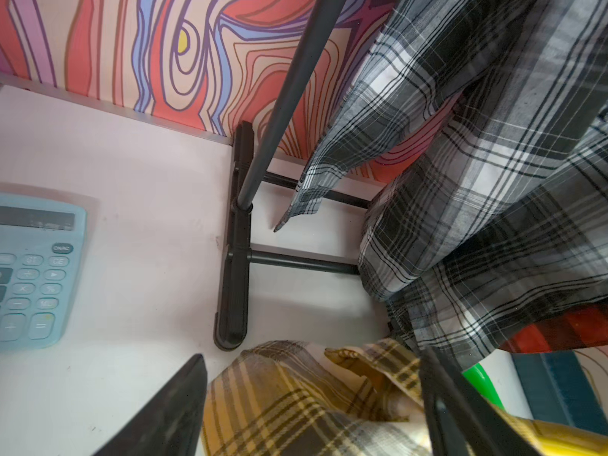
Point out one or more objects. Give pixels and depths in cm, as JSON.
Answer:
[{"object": "pale blue calculator", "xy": [4, 268], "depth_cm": 25.9}]

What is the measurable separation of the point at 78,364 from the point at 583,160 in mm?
539

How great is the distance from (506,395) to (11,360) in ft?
2.567

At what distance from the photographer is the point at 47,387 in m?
0.251

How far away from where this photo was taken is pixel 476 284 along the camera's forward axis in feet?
0.995

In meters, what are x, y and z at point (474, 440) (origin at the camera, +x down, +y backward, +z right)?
(0.051, -0.066, 0.043)

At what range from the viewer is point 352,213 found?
0.576 m

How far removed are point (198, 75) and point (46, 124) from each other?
0.230m

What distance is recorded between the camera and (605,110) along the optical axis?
8.51 inches

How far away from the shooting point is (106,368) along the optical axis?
0.276 m

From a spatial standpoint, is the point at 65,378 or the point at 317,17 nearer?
the point at 317,17

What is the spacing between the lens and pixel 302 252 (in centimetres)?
46.8

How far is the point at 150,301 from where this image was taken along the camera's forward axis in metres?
0.323

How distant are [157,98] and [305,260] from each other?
14.91 inches

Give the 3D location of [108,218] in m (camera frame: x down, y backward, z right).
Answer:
(-0.013, -0.345, -0.266)

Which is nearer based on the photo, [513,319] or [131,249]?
[513,319]

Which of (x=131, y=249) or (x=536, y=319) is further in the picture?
(x=131, y=249)

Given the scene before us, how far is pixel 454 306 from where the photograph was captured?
0.324 meters
